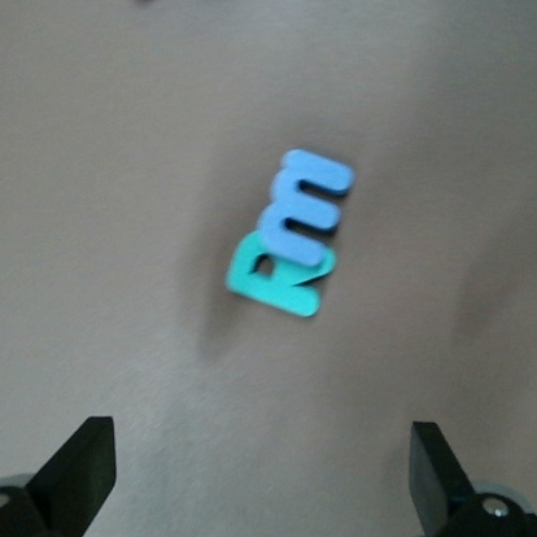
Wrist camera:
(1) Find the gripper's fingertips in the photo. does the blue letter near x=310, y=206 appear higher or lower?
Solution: In the photo, the blue letter near x=310, y=206 appears higher than the gripper's fingertips.
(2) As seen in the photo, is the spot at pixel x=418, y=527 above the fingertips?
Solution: No.
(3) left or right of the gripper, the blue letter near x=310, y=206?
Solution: I'm going with right.
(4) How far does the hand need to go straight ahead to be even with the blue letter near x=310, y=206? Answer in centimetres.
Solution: The blue letter near x=310, y=206: 1.3 centimetres.
